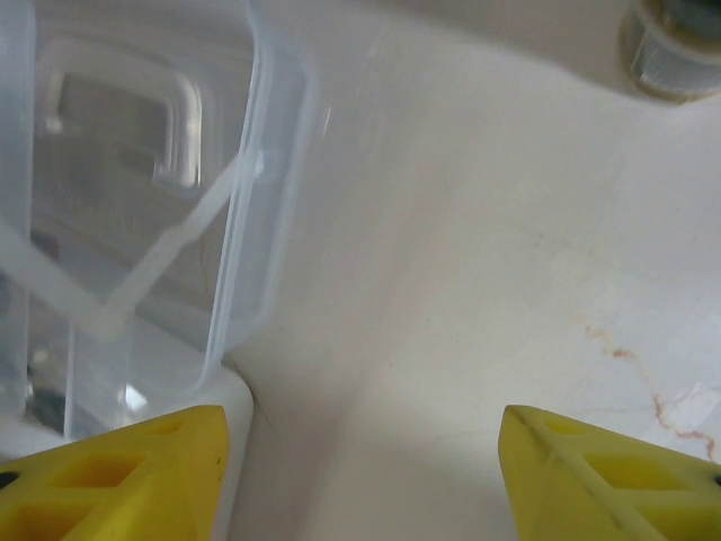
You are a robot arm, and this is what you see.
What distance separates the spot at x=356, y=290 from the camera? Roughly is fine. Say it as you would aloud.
two hundred millimetres
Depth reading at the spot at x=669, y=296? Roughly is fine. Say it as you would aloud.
one hundred forty-seven millimetres
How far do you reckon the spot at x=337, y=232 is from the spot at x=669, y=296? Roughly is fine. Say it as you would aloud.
one hundred twenty-seven millimetres
